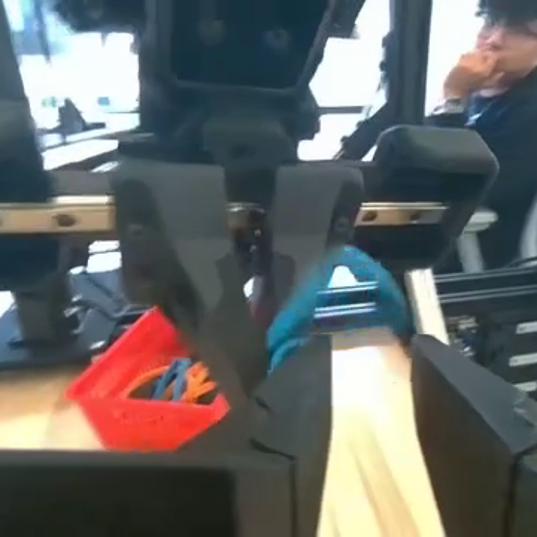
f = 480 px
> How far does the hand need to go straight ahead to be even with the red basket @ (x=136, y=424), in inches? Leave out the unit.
7.4
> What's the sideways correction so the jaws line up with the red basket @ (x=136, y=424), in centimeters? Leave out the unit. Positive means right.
-14.5
